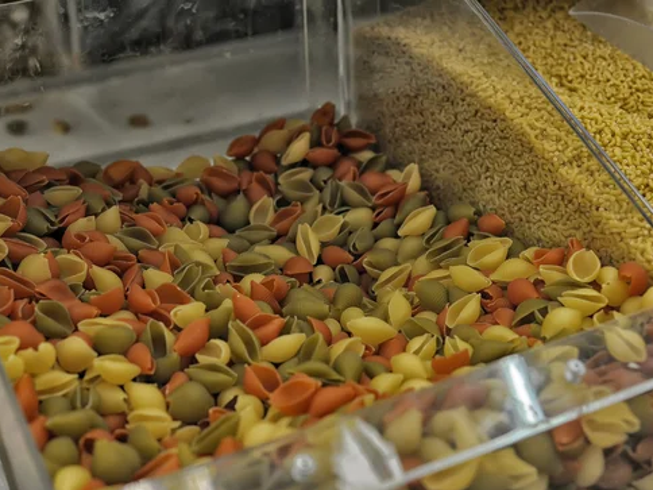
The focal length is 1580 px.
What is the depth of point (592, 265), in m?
0.89
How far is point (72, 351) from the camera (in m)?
0.79
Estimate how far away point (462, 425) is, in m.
0.72
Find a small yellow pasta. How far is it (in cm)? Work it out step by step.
Location: (610, 425)
Opposite edges: (584, 432), (637, 417)
Apparent span = √((637 − 584)² + (432 − 417)²) = 55 px
Real span ≈ 2.6 cm
Depth = focal length × real span / apparent span = 1580 × 2.6 / 55 = 74.7 cm
